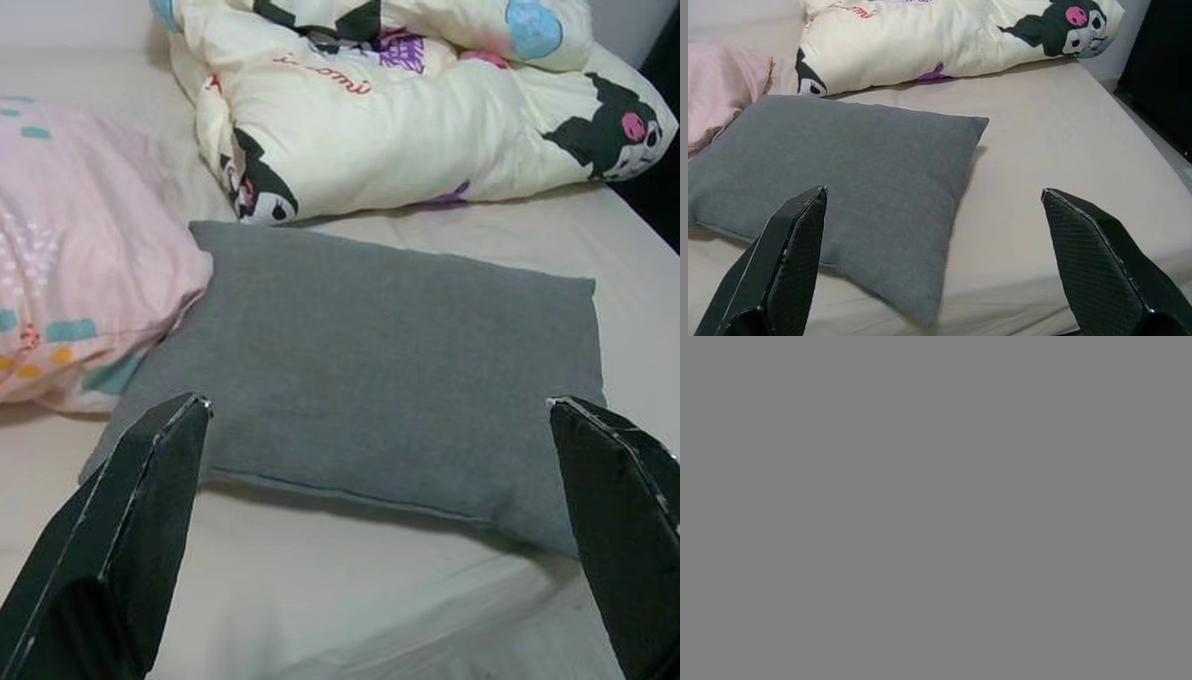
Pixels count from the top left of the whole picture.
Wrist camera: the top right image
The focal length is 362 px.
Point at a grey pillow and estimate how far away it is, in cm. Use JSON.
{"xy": [844, 174], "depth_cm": 43.9}
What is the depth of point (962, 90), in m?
0.731
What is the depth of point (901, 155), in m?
0.452
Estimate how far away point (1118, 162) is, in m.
0.587
